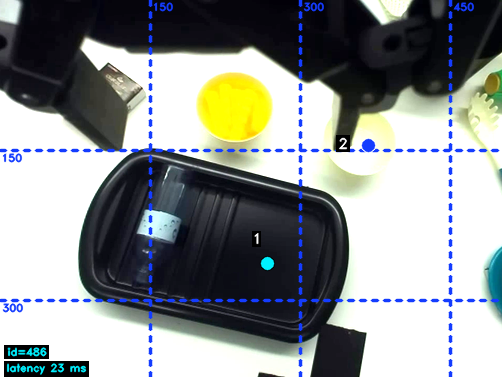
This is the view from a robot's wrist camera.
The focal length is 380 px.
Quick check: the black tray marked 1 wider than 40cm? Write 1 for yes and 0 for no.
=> 0
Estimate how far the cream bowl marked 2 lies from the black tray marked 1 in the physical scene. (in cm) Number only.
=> 17.6
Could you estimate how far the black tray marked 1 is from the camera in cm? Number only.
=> 40.6
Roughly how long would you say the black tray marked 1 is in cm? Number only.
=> 25.8
